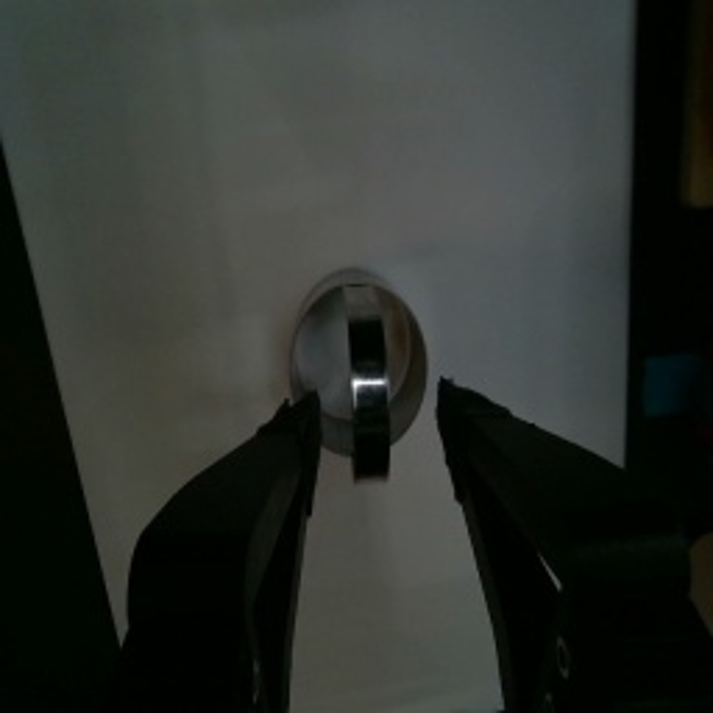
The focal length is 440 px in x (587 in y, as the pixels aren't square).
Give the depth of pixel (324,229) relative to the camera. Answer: 19.1 cm
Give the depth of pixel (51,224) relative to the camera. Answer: 17.8 cm
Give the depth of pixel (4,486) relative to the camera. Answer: 19.2 cm
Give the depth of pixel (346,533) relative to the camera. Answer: 21.4 cm
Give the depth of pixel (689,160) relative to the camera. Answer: 20.5 cm
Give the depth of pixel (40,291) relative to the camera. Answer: 18.2 cm
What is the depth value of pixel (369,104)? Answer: 18.5 cm
